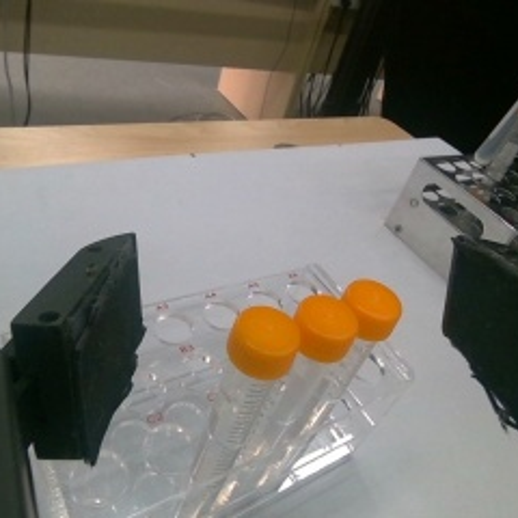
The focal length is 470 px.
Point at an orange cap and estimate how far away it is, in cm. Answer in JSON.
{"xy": [264, 339], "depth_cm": 13.6}
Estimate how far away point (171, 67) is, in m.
2.514
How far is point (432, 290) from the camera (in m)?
0.385
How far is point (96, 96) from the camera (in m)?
2.038
